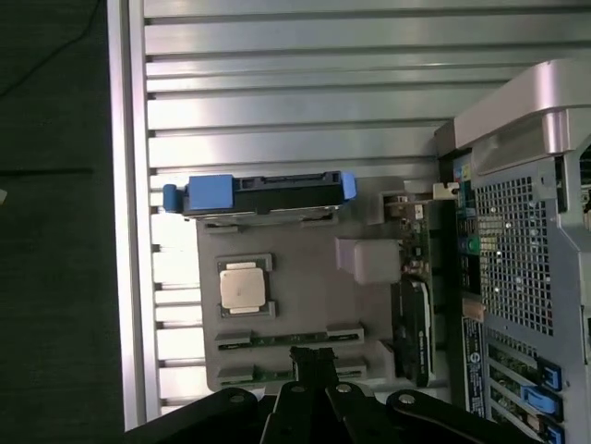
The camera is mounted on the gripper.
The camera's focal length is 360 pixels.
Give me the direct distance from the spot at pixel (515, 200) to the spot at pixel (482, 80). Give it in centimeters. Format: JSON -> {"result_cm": 18.0}
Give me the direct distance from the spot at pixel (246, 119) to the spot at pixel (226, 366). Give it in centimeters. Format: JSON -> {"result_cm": 25.5}
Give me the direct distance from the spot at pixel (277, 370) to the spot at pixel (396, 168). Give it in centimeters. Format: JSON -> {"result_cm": 24.3}
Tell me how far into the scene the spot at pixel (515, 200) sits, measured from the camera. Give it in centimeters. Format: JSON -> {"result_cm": 27.9}
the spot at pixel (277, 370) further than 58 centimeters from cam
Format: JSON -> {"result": false}
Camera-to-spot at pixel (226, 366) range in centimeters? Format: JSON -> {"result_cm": 36.7}
